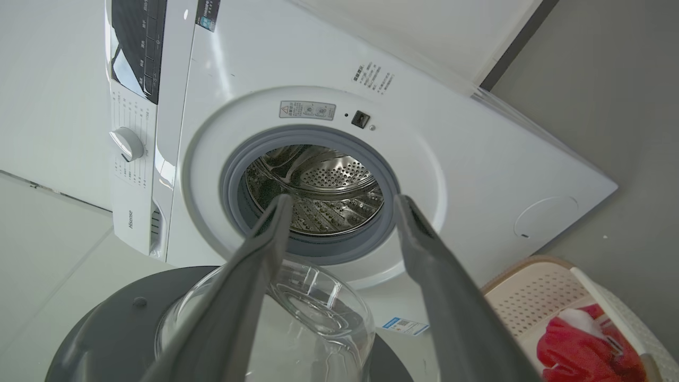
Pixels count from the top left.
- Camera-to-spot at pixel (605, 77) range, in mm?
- 542 millimetres
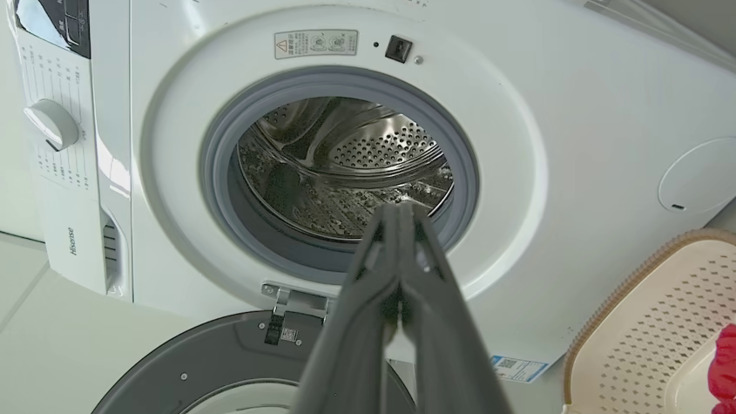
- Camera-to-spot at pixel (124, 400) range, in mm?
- 560 millimetres
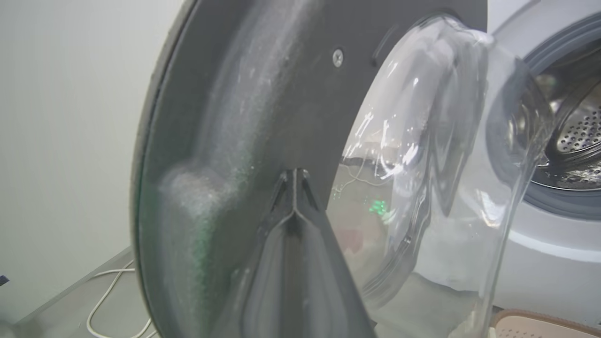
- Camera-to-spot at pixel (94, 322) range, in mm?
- 637 millimetres
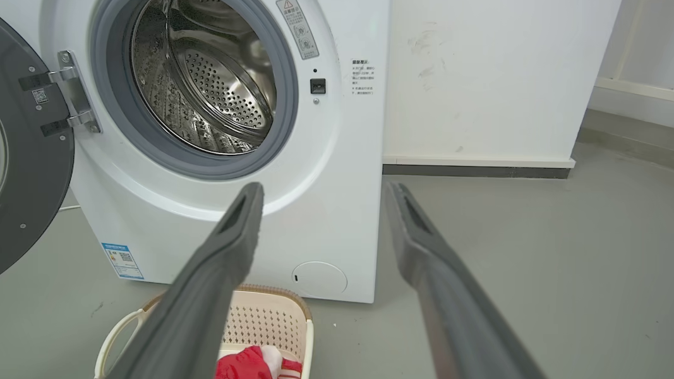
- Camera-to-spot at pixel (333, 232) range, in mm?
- 578 millimetres
